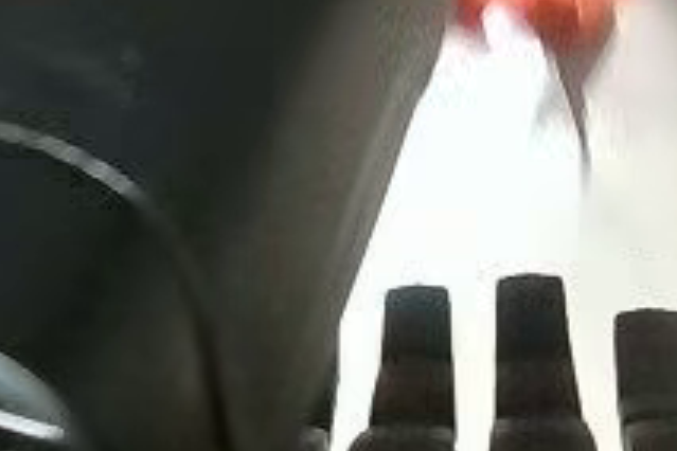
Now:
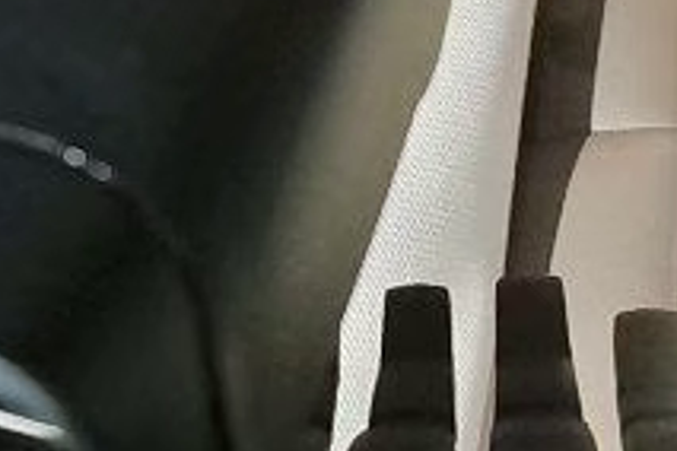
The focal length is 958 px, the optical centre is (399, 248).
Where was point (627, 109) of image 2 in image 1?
out of view
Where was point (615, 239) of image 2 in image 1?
out of view
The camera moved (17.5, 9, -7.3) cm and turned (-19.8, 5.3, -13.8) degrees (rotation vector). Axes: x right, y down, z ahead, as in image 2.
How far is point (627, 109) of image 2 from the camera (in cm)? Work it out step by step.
Same point in image 1: out of view, so can't triangulate
Estimated depth ≈ 51.8 cm
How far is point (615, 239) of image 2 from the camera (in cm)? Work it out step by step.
Same point in image 1: out of view, so can't triangulate
Estimated depth ≈ 51.0 cm
